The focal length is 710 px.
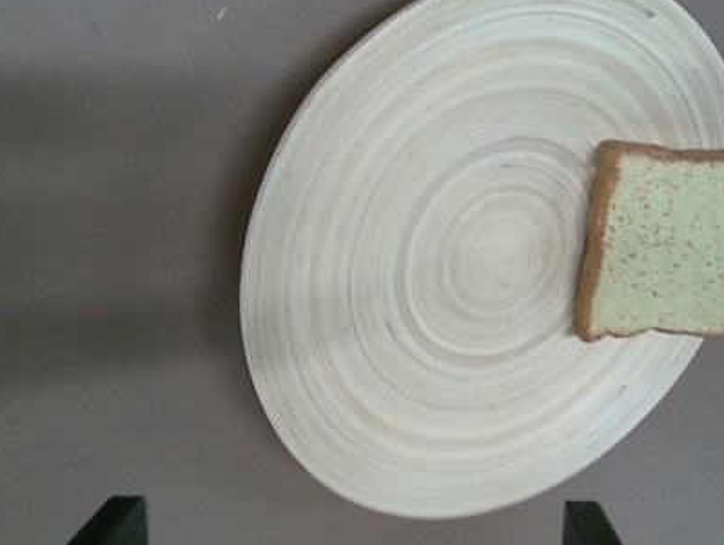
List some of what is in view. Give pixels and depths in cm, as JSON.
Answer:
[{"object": "bread", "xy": [706, 244], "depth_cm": 38.3}, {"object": "plate", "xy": [434, 258], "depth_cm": 36.9}]

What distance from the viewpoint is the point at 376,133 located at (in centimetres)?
31.5

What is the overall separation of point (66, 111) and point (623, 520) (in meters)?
0.481

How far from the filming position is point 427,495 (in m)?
0.400

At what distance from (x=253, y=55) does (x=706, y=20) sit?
0.866 feet

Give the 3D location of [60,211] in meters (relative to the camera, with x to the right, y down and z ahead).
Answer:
(-0.127, -0.026, 0.303)

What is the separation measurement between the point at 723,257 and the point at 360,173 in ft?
0.720

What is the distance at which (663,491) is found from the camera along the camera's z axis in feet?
1.788

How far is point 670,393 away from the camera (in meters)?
0.504

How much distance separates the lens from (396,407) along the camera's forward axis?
38.5 centimetres

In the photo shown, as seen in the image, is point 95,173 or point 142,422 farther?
point 142,422

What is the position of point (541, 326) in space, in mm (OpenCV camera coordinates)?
(107, 32, 414)

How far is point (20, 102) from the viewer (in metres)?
0.281

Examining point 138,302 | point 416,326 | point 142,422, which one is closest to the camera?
point 138,302

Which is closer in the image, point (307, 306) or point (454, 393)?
point (307, 306)

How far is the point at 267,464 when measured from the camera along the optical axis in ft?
1.296

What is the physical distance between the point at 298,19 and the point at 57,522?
27.0 centimetres

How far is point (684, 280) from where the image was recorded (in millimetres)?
392
